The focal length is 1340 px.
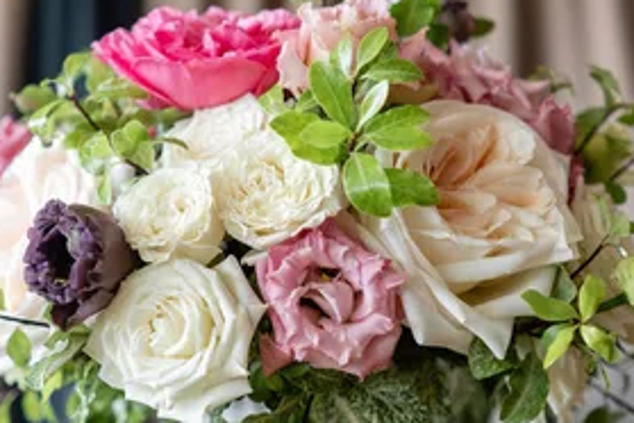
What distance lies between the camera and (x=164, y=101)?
2.73 ft

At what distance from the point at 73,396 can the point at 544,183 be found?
12.9 inches

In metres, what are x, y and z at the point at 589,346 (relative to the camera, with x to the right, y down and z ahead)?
(0.15, 0.07, 0.75)

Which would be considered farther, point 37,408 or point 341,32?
point 37,408

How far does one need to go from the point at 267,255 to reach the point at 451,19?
1.04ft

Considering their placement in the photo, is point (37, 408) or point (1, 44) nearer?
point (37, 408)

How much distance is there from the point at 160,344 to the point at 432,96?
235 mm

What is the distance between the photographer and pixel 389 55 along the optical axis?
767 millimetres

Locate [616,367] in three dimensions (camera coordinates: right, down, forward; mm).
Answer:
(201, 104, 910)

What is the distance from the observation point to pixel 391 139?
0.73 meters

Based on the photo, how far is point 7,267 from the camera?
2.74 ft

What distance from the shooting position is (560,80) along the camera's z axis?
0.98 metres

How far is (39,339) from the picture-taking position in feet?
2.67

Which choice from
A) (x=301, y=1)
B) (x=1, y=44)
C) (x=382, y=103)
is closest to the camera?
(x=382, y=103)

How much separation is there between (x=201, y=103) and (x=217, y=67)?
30 mm

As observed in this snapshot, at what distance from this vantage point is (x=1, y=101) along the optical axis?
12.6 ft

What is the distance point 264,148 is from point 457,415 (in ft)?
1.08

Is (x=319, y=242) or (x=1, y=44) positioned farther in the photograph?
(x=1, y=44)

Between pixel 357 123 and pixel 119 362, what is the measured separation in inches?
7.6

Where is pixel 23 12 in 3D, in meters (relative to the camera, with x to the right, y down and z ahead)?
(-0.87, -0.59, 3.95)

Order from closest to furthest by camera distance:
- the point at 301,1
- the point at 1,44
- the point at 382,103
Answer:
the point at 382,103 → the point at 301,1 → the point at 1,44

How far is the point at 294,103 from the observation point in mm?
795

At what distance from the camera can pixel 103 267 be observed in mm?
752
